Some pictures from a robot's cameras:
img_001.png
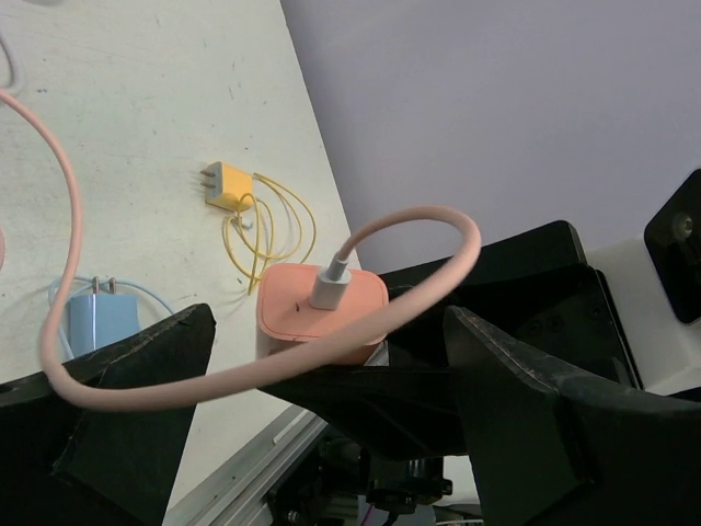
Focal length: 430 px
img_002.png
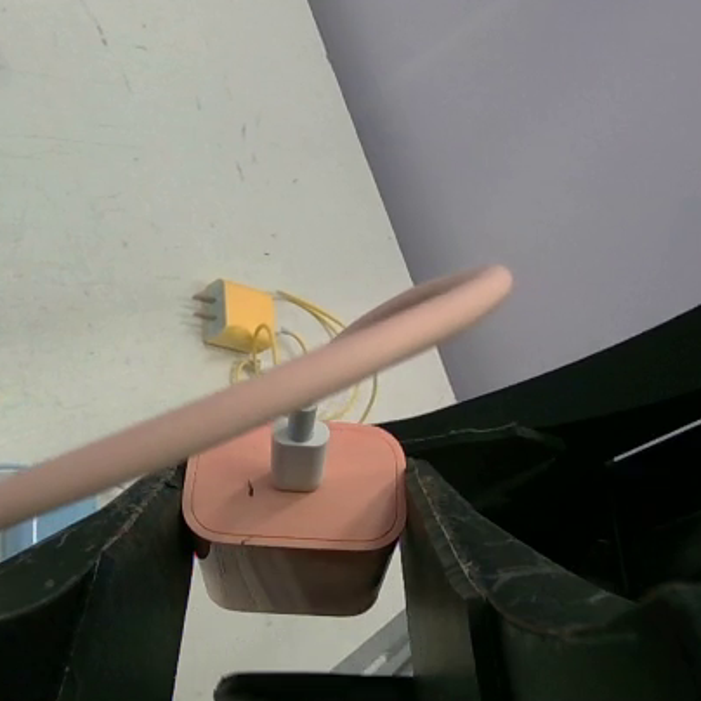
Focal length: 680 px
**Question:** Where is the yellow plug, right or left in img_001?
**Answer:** left

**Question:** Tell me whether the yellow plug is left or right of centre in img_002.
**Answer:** left

